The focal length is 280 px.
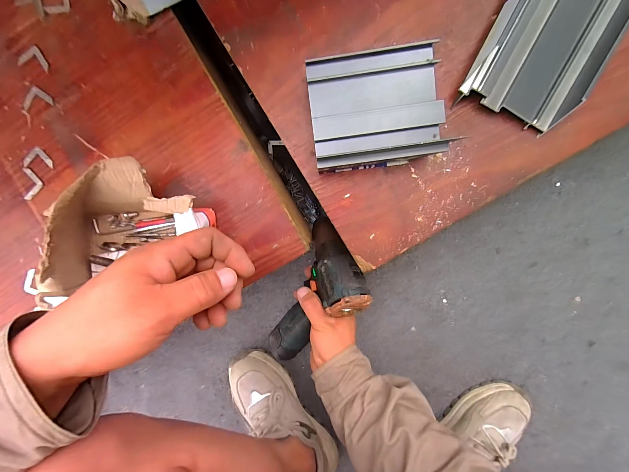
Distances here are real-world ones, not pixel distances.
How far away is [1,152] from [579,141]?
65.7 centimetres

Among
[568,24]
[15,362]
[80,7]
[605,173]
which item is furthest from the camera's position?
[605,173]

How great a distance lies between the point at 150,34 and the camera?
0.307 metres

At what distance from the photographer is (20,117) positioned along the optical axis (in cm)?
33.2

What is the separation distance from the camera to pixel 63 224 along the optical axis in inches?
10.97

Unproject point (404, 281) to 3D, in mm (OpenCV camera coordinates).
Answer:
(155, 79, 484)

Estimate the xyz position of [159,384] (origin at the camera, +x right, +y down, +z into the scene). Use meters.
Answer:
(-0.296, 0.283, 0.533)

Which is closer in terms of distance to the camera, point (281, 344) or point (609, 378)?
point (281, 344)

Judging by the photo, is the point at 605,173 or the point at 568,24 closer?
the point at 568,24

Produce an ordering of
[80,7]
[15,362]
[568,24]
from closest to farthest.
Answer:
[15,362] → [568,24] → [80,7]

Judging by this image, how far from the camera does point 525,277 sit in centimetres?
47.2

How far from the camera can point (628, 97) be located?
28.7cm

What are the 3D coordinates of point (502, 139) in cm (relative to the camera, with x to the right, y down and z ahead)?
(20.1, -10.2, 29.9)

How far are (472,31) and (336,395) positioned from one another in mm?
425

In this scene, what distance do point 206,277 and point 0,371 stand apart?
4.42 inches

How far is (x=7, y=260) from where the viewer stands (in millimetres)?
347

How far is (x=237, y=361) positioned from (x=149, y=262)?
36.2 centimetres

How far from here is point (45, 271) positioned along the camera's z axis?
269mm

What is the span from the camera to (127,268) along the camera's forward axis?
174mm

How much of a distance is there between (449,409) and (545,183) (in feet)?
1.384

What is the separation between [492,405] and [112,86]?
2.286 feet

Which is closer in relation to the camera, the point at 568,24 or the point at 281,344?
the point at 568,24

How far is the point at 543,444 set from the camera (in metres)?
0.500
